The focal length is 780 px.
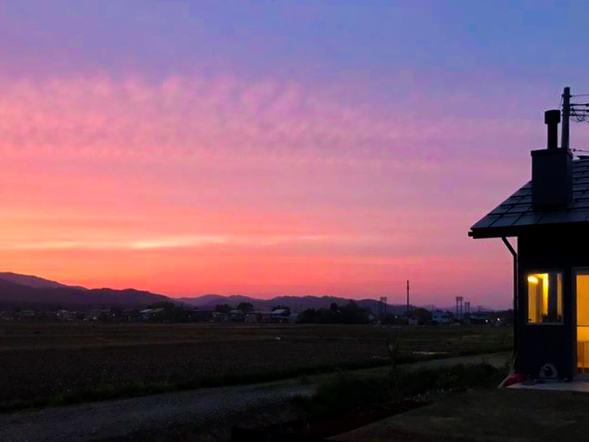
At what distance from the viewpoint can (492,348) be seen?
3559 centimetres

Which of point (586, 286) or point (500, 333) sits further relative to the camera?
point (500, 333)

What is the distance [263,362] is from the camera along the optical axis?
94.3ft

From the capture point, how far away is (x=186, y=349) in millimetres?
37991

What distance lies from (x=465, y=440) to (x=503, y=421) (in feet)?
4.11

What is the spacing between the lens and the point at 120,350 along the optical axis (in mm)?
37226

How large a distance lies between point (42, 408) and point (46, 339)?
125 ft

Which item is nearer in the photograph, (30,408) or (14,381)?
(30,408)

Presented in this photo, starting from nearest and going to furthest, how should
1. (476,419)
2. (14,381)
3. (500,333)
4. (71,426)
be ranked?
(476,419), (71,426), (14,381), (500,333)

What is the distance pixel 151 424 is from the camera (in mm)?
12194

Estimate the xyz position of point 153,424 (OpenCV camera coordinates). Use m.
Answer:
(-2.19, 3.16, 12.20)

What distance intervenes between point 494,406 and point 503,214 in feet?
14.2

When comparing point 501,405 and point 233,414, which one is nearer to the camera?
point 501,405

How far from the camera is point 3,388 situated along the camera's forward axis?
19.0m

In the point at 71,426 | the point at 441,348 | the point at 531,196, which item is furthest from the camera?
the point at 441,348

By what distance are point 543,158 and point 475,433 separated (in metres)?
6.50

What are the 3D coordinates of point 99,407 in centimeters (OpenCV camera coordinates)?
(-362, 345, 1455)

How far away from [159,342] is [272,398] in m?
31.5

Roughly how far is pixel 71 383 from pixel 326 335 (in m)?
44.0

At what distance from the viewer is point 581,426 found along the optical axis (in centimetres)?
915

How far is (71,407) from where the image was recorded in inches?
571

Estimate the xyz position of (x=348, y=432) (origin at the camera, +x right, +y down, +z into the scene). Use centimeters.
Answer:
(63, 248, 923)

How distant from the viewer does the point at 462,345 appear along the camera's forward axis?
41.4m
